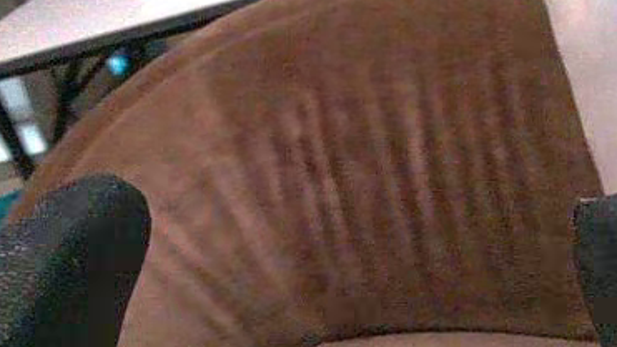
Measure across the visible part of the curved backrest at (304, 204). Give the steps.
Physical size ≈ 37.9 cm
Opposite edges: (245, 11), (345, 338)
Size in the image = √((345 − 245)² + (338 − 11)²) = 342 px
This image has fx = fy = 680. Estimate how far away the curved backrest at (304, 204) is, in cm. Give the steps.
Depth = focal length × physical size ÷ size in the image = 680 × 37.9 ÷ 342 = 75.4 cm
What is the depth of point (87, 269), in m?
0.077
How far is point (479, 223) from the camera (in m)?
0.659
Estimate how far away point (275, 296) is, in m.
0.736
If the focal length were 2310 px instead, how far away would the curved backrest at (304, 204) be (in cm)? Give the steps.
Depth = focal length × physical size ÷ size in the image = 2310 × 37.9 ÷ 342 = 256.0 cm
